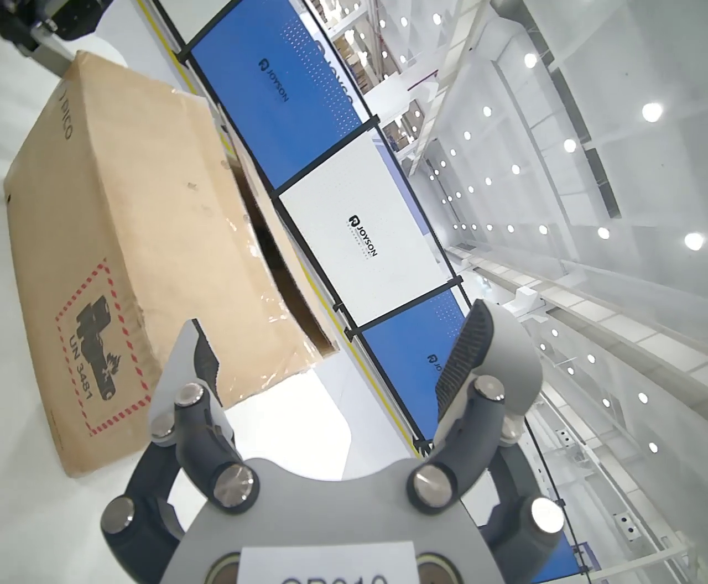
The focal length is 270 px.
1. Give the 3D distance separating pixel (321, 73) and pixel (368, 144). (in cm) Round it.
67 cm
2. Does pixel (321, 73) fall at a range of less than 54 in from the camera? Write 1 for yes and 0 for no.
0
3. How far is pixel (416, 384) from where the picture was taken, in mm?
2696 mm
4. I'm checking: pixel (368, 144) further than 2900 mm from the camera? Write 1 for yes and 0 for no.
0
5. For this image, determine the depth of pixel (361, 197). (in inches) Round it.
89 in
